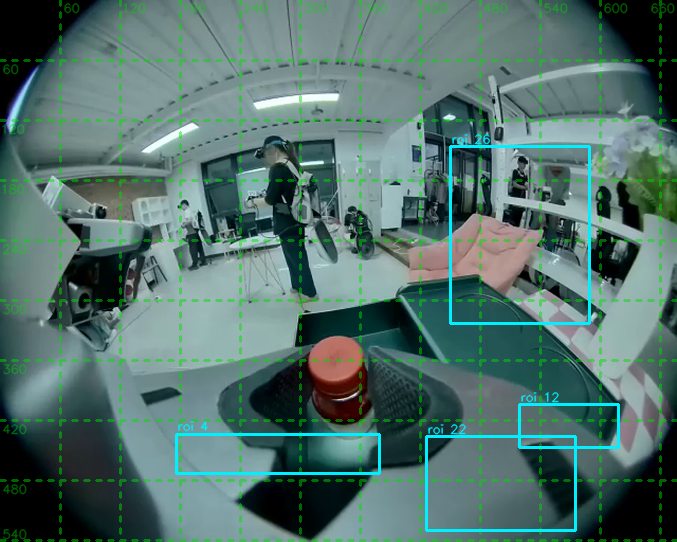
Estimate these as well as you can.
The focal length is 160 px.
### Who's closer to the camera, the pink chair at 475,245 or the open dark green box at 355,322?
The open dark green box is nearer the lens.

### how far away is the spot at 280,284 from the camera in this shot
Around 207cm.

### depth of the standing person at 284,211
Somewhere near 126cm.

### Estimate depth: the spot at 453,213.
Somewhere near 453cm.

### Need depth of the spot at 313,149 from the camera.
The depth is 346cm.

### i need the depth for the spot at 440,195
392cm or so.

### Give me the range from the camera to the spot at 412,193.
Maybe 394cm.

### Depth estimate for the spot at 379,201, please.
Approximately 351cm.

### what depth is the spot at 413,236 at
Around 309cm.

